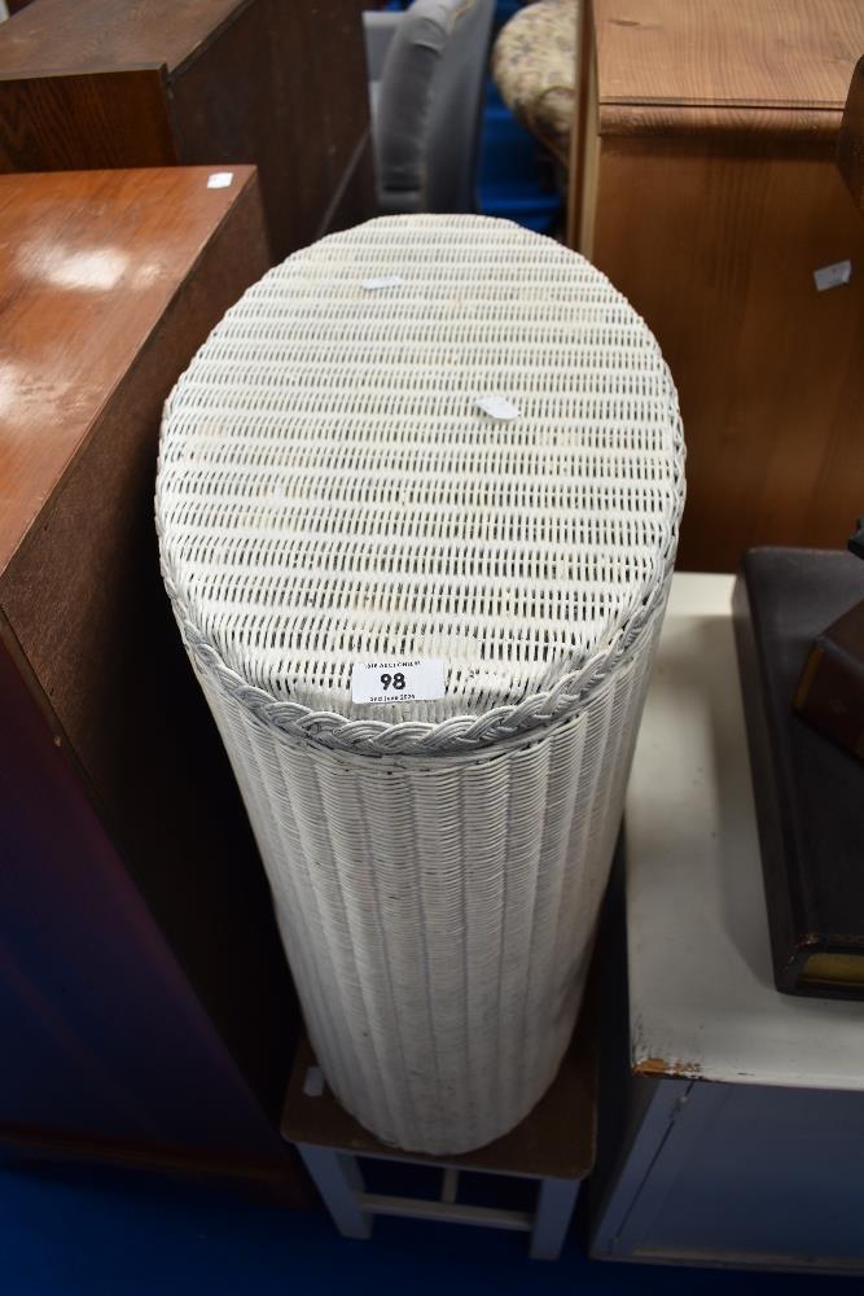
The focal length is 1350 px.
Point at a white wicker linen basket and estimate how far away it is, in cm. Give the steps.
Pixel: (461, 579)
Opposite edges: (416, 217), (442, 1150)
Apparent size = sqrt((442 - 416)^2 + (1150 - 217)^2) = 933 px
Actual size ≈ 70.7 cm
Depth = focal length * actual size / apparent size = 1350 * 70.7 / 933 = 102.3 cm
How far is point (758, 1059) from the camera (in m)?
1.176
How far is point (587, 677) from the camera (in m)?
0.911
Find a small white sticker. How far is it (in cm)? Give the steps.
Pixel: (398, 681)
Opposite edges: (351, 683), (443, 677)
Apparent size = sqrt((443 - 351)^2 + (683 - 677)^2) = 92 px
Actual size ≈ 6.1 cm
Depth = focal length * actual size / apparent size = 1350 * 6.1 / 92 = 89.5 cm
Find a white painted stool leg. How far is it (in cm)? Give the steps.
Pixel: (338, 1187)
Opposite edges: (311, 1143), (364, 1237)
Apparent size = sqrt((364 - 311)^2 + (1237 - 1143)^2) = 108 px
Actual size ≈ 12.3 cm
Depth = focal length * actual size / apparent size = 1350 * 12.3 / 108 = 153.8 cm
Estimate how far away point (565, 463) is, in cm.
101.6
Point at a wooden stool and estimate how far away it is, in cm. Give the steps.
Pixel: (508, 1156)
Opposite edges: (303, 1156), (593, 1151)
Apparent size = sqrt((593 - 303)^2 + (1156 - 1151)^2) = 290 px
Actual size ≈ 31.2 cm
Depth = focal length * actual size / apparent size = 1350 * 31.2 / 290 = 145.2 cm
